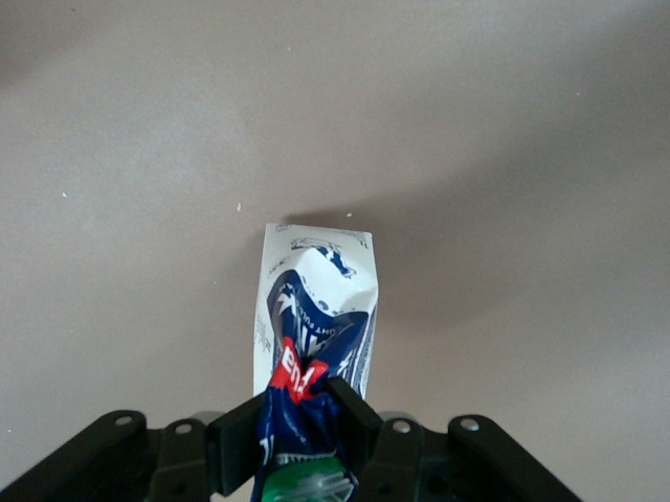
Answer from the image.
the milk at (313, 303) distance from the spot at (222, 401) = 25 centimetres.
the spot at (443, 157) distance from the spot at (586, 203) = 12 centimetres.
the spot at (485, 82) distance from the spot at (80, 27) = 28 centimetres.
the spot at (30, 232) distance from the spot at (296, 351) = 28 centimetres.
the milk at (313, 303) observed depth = 16 centimetres.
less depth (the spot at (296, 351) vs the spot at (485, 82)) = The spot at (296, 351).
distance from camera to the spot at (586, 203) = 31 centimetres.
